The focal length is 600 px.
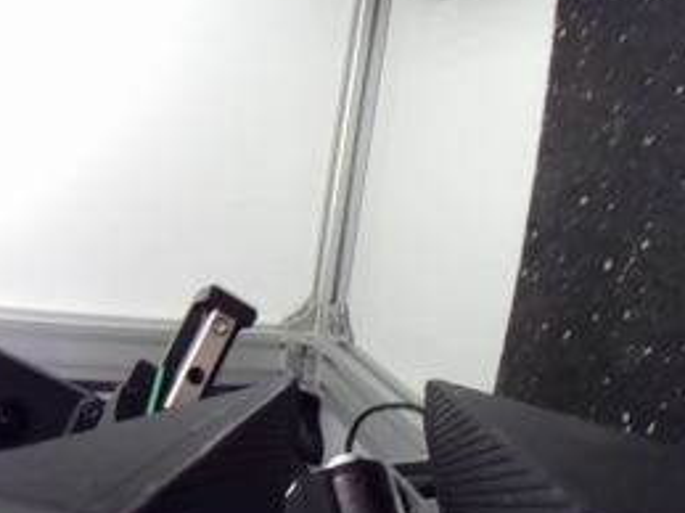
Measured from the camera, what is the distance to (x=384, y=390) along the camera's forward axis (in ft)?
2.097

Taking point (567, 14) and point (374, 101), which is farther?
point (374, 101)

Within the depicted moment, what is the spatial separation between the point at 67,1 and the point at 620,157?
2.118ft

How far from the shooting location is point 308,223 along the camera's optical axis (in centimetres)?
82.0

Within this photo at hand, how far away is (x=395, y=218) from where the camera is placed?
0.705m

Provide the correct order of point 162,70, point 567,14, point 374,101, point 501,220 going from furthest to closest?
point 374,101
point 162,70
point 501,220
point 567,14

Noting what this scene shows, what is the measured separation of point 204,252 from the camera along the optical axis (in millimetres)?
776

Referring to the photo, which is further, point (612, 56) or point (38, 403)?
point (612, 56)

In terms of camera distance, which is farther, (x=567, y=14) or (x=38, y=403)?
(x=567, y=14)

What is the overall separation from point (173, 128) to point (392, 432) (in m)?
0.452

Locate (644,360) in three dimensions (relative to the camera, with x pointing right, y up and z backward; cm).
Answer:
(19.5, -7.0, -35.3)

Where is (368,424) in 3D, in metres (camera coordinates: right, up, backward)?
(0.028, -0.186, -0.649)

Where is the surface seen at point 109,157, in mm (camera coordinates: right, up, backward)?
(-292, 122, -707)

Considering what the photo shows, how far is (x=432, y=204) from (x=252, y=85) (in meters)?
0.297

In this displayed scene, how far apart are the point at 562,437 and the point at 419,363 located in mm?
578

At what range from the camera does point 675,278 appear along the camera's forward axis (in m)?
0.334

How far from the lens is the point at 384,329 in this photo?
709 mm

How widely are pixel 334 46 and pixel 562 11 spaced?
403 millimetres

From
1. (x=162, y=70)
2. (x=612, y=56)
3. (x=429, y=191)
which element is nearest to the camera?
(x=612, y=56)

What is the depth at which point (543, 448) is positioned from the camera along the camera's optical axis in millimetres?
63

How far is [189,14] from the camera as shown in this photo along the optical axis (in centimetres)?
70.4

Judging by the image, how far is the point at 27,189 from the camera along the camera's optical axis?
0.674 metres

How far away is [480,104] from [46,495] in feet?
1.852
